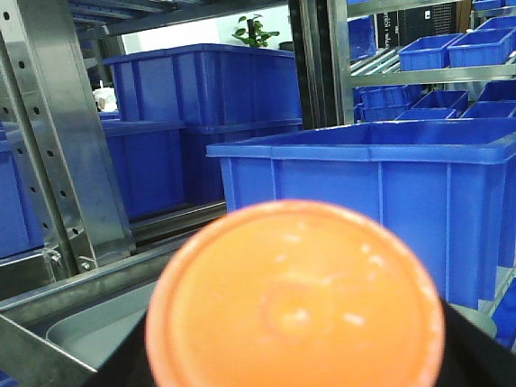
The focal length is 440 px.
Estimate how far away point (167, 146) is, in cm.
96.4
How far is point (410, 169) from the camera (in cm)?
42.9
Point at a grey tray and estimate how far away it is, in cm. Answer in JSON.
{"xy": [99, 329], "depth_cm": 47.4}
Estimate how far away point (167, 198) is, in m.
0.970
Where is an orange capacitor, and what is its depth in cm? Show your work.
Location: (295, 316)
Edge pixels: (148, 316), (443, 316)
Size in pixels = 443 - 148 = 295 px
Actual size ≈ 5.6 cm
Depth = focal length · actual size / size in pixels = 440 · 5.6 / 295 = 8.4 cm
